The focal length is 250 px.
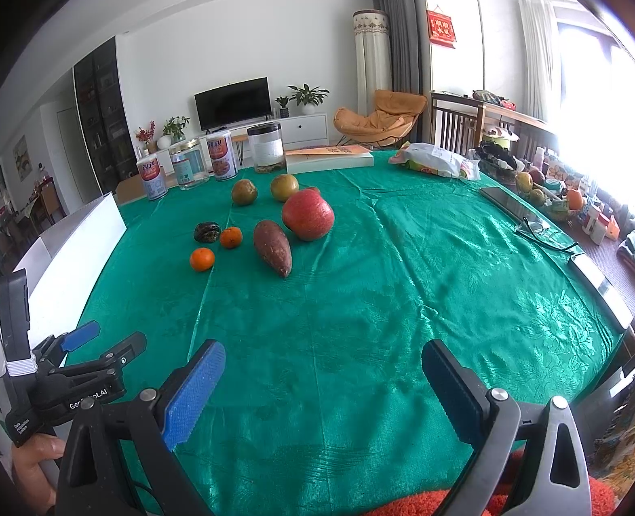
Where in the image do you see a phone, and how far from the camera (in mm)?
[506, 200], 390 mm

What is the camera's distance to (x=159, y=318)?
242 mm

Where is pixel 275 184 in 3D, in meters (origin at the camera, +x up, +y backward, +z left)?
(0.128, -0.415, 0.072)

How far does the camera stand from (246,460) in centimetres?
12.9

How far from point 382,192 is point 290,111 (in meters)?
2.706

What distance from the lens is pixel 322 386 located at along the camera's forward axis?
0.176m

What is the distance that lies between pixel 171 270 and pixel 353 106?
3029mm

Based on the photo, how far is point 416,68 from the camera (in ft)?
5.925

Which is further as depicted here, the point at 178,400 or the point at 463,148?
the point at 463,148

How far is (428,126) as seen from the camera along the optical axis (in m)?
2.067

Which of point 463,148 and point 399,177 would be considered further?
point 463,148

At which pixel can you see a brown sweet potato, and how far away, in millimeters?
(273,247), 281 millimeters

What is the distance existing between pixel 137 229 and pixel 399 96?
2.432 meters

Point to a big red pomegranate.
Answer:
[308, 214]

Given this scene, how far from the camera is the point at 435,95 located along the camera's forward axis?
1805 mm

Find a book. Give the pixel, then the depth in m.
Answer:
[330, 157], 0.546 m

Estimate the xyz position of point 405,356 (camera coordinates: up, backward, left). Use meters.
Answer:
(-0.082, -0.188, -0.074)

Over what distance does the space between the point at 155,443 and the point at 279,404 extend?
0.459ft

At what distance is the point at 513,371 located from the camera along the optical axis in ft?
0.502

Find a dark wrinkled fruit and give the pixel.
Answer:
(206, 231)

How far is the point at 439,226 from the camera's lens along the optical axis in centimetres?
33.9

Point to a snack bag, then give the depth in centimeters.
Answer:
(435, 160), 48.3 centimeters

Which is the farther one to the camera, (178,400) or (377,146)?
(377,146)
